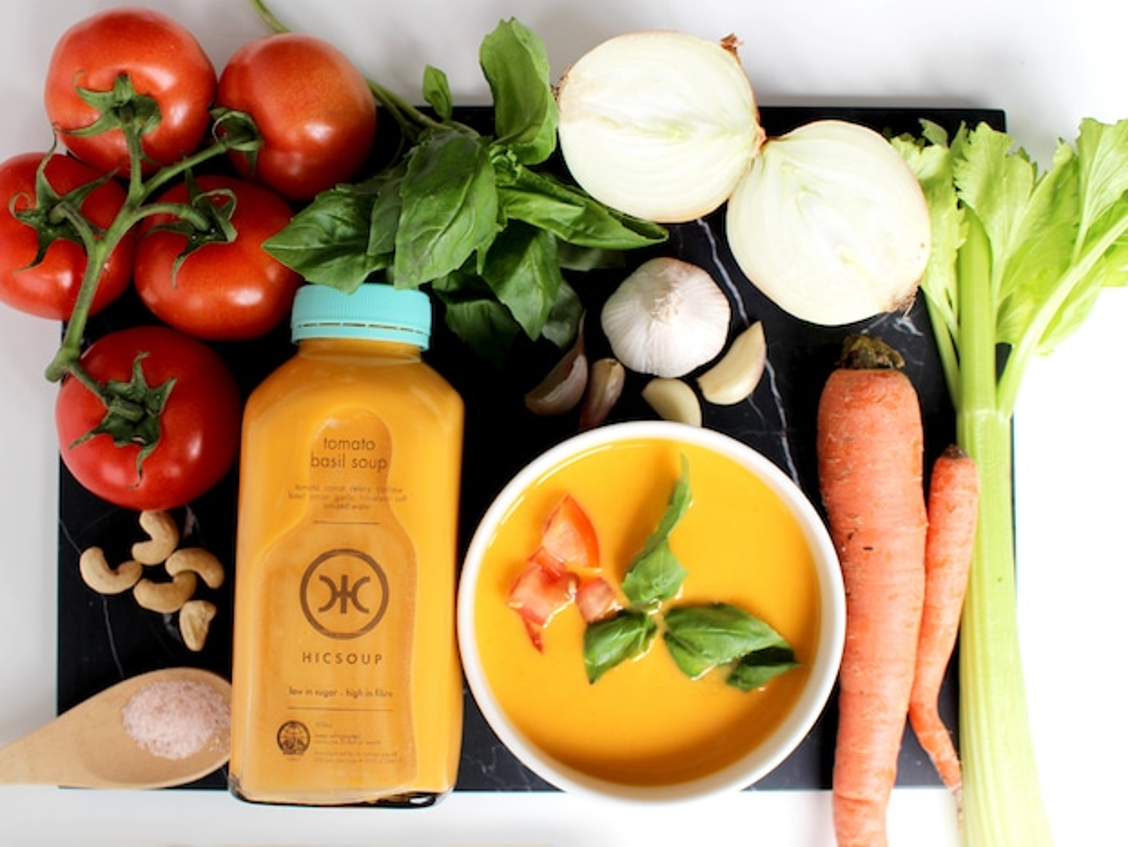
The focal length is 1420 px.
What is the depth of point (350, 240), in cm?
52.4
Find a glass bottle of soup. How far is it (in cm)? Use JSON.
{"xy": [349, 563], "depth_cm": 51.2}
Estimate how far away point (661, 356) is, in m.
0.567
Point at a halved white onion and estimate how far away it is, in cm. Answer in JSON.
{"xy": [659, 124], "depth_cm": 53.3}
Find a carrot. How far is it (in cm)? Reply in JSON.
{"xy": [942, 603], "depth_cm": 58.3}
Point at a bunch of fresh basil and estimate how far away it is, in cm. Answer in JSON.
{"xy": [472, 209], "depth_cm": 49.9}
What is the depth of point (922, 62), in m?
0.605
